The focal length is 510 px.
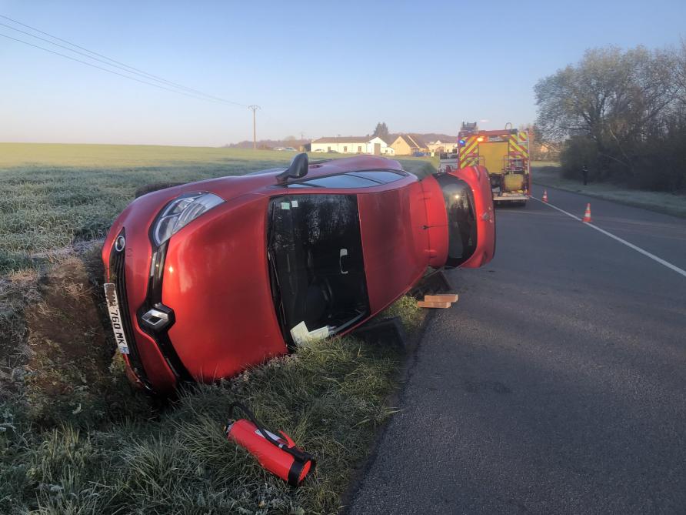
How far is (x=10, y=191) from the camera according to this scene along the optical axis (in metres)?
9.75

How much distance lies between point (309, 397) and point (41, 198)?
7.45 meters

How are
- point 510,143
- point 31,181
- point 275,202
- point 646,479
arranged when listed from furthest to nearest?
point 510,143 → point 31,181 → point 275,202 → point 646,479

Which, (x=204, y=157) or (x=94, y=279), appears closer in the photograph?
(x=94, y=279)

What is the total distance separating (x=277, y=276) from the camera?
353 cm

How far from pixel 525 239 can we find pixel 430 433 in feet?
29.0

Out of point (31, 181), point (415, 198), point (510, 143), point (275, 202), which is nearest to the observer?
point (275, 202)

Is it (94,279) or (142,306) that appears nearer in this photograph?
(142,306)

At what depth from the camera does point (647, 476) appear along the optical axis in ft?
9.23

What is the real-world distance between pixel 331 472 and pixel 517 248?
324 inches

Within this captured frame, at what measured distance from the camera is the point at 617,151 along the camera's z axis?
3403 cm

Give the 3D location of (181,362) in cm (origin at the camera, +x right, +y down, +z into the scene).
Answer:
(-97, 64, 308)

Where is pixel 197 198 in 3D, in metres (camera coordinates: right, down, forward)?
(-0.93, -0.37, 3.25)

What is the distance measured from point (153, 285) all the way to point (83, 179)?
12008 mm

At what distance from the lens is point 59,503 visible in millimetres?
2145

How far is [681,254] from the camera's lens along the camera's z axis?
361 inches

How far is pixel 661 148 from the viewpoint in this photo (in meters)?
26.8

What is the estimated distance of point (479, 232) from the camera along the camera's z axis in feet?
21.0

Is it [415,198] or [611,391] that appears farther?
[415,198]

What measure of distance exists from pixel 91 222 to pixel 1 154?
1426 inches

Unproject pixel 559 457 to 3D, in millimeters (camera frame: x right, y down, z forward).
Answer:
(1275, 1178, 3006)

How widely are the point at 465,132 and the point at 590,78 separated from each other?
22.7 m

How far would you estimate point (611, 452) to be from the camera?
3.05 metres
